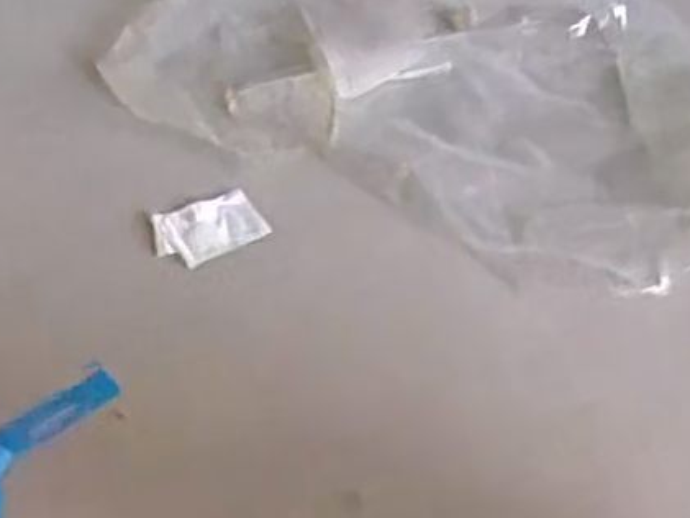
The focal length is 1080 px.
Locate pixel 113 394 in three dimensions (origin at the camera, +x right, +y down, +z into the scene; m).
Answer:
(-0.246, 0.145, 1.148)

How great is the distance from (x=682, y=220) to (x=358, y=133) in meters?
0.413

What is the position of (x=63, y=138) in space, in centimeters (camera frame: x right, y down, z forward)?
(-35.4, -15.0, 137.9)

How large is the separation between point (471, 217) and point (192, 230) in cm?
33.6

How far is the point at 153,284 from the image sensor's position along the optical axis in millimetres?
1261

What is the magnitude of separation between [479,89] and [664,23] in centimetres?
25.4

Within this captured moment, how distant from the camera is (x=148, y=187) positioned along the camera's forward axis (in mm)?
1334

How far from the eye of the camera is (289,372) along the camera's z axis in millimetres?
1143

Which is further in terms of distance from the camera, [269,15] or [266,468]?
[269,15]

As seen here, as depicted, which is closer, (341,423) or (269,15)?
(341,423)

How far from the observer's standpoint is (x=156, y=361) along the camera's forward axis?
3.947 feet

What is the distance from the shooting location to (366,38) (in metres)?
1.468

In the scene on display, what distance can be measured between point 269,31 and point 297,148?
21.2cm

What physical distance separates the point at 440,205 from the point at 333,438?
0.367m

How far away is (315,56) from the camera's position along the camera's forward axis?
1452 millimetres

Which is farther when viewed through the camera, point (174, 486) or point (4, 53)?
point (4, 53)

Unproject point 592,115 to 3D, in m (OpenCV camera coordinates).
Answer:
(0.318, -0.183, 1.399)

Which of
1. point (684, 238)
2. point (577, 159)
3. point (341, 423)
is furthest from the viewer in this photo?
point (577, 159)

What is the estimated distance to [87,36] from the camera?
1.483 meters

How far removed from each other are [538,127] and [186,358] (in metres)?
0.551

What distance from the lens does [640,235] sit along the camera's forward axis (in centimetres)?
125.9

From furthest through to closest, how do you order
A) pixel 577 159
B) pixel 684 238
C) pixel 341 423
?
pixel 577 159 > pixel 684 238 > pixel 341 423

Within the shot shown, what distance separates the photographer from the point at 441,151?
137.0 centimetres
